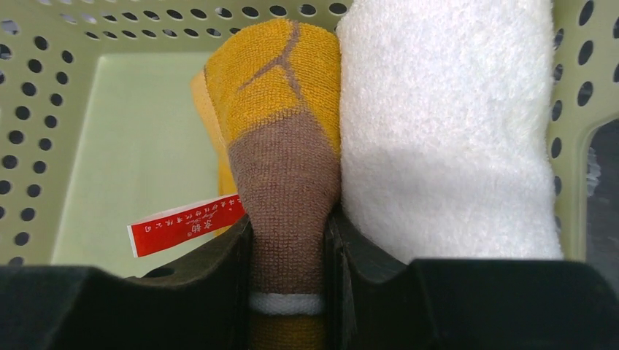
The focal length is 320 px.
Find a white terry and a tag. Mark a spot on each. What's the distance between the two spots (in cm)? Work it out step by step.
White terry: at (447, 187), depth ≈ 10.0 cm
Tag: at (185, 222), depth ≈ 12.7 cm
Gap across the image ≈ 9.5 cm
Depth gap = 12.7 − 10.0 = 2.7 cm
Straight-line distance = √(gap across the image² + depth gap²) = √(9.5² + 2.7²) = 9.9 cm
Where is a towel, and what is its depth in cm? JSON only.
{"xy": [269, 82], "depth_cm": 11.5}
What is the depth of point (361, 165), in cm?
11.1
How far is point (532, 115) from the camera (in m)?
0.108
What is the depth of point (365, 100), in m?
0.112
